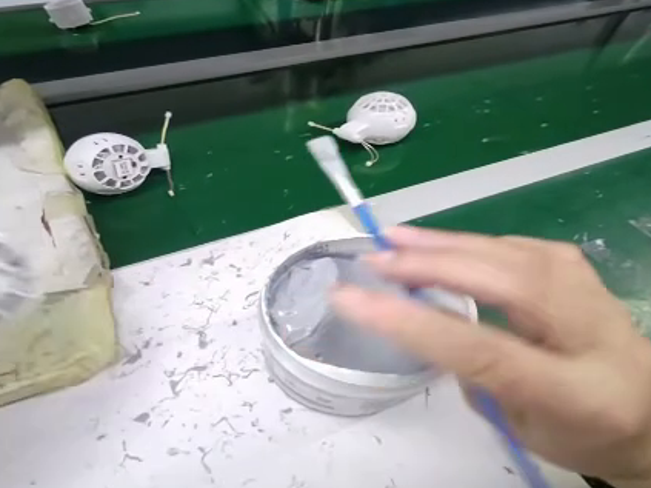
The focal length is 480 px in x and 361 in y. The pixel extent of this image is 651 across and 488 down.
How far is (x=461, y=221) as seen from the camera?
1.294ft

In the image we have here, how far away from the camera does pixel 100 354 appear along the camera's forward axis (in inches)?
10.70

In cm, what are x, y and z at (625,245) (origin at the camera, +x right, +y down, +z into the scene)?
(23.5, -0.1, 39.6)

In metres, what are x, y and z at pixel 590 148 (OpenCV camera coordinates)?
(0.257, -0.125, 0.475)

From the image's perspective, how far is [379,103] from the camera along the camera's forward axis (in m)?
0.428

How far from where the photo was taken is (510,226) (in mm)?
394

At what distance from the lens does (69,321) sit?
10.84 inches

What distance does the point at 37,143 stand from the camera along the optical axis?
0.367m

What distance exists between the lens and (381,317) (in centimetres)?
13.3

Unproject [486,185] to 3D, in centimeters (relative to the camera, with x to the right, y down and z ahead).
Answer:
(14.0, -6.9, 42.5)

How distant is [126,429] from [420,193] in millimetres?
303

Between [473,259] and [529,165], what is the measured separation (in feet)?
1.156

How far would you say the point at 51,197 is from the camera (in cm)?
32.2

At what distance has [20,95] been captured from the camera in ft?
1.413
